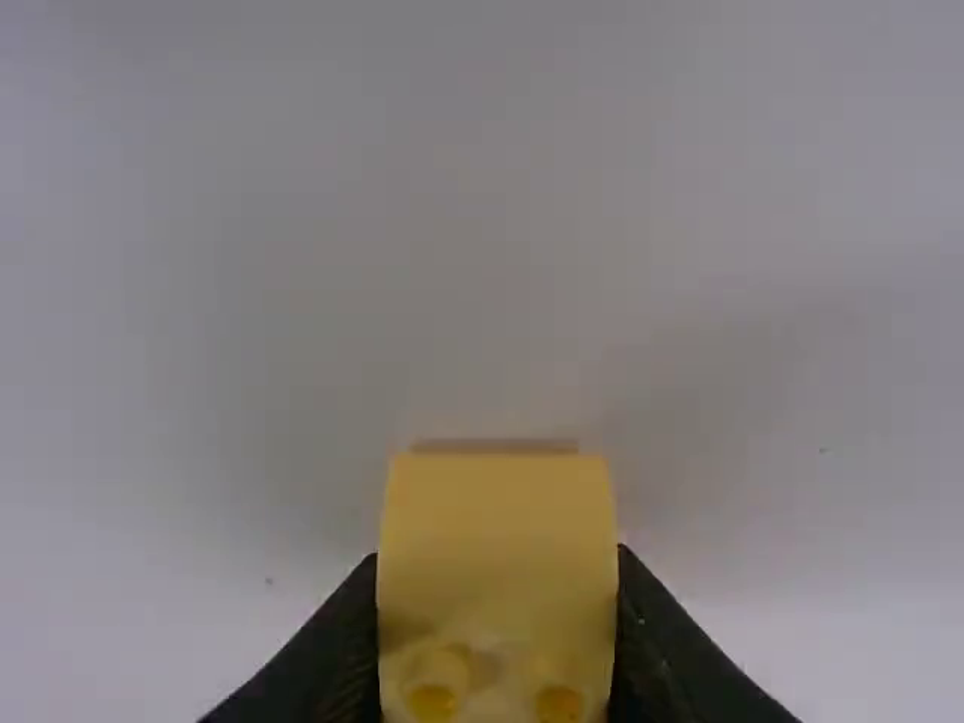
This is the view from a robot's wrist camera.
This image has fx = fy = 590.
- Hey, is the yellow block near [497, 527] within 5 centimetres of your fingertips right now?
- yes
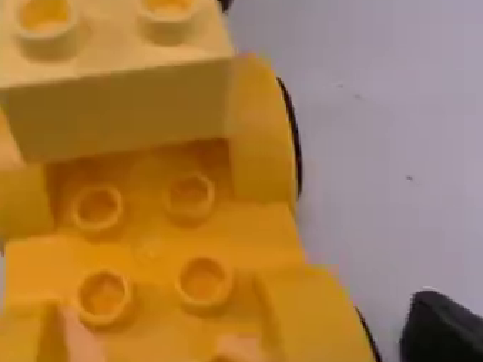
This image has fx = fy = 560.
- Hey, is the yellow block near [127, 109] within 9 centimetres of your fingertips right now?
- yes
